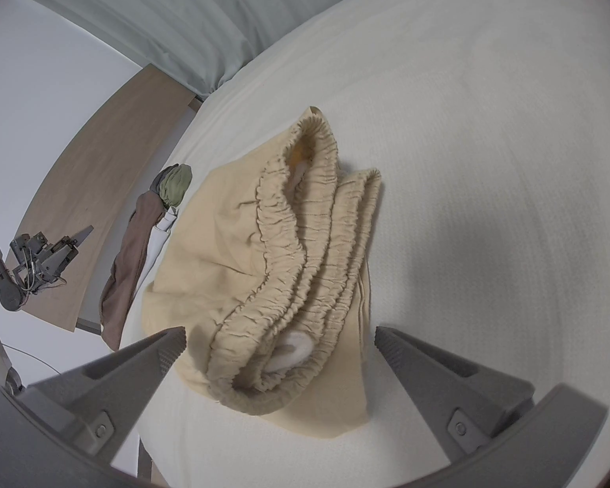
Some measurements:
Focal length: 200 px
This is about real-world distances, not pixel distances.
dist pixel (342, 309) to pixel (184, 229)?
Answer: I get 20.7 centimetres.
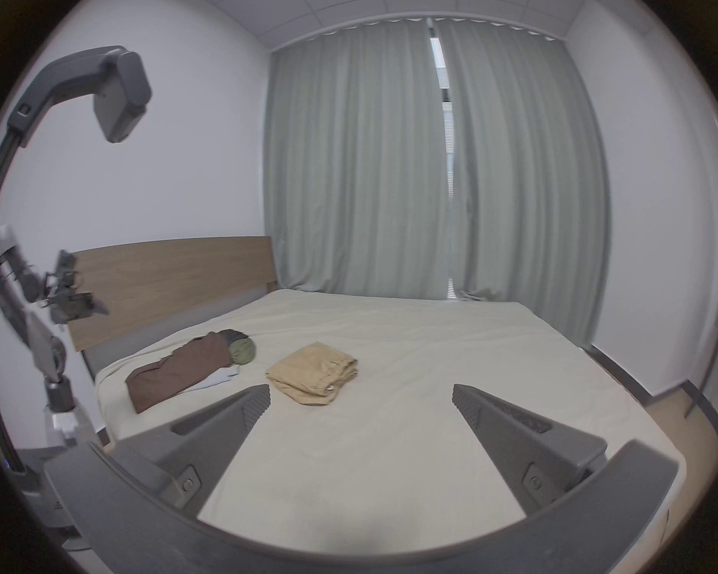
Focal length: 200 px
dist pixel (444, 283) to pixel (312, 439)?
Answer: I get 127.1 centimetres.
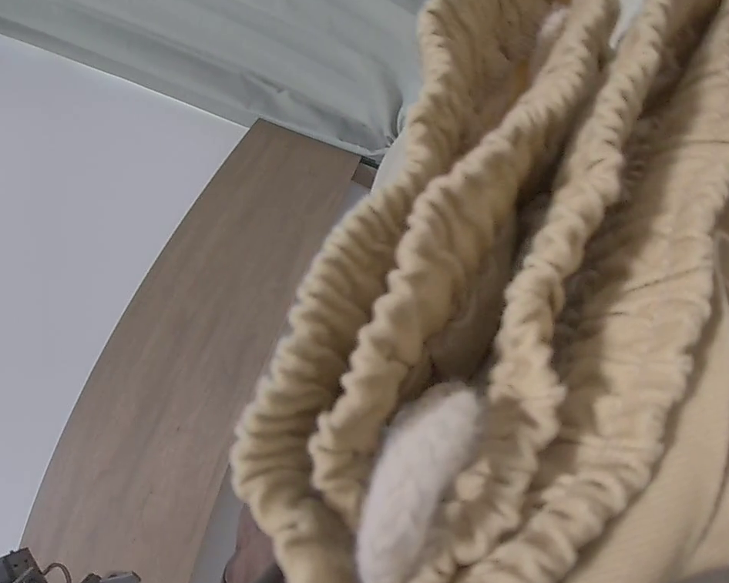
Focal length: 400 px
dist pixel (232, 507) to pixel (225, 80)?
Answer: I get 124.4 centimetres.
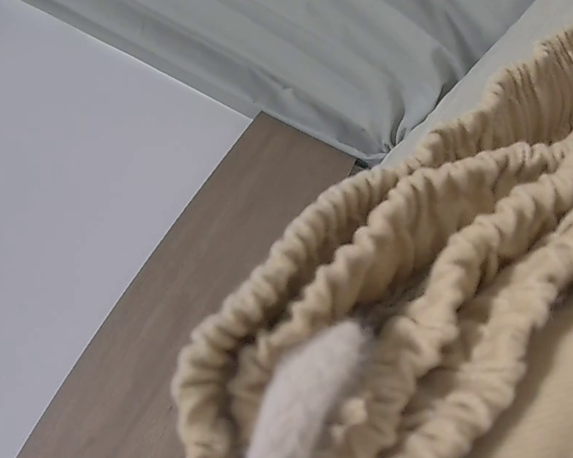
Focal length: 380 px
dist pixel (181, 337) to pixel (388, 143)?
Answer: I get 87.7 centimetres.
